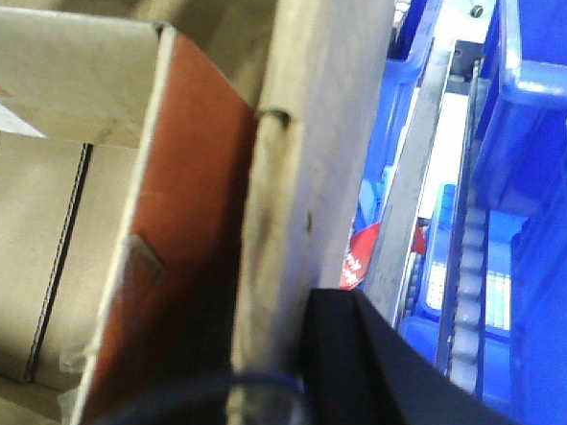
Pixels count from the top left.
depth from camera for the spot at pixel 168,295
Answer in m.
0.108 m
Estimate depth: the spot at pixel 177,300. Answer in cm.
11.2 cm
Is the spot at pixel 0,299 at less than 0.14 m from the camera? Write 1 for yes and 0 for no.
0
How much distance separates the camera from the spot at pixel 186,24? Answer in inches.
11.2 in
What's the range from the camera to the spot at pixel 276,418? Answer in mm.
85 mm
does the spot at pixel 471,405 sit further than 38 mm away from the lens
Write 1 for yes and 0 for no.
1
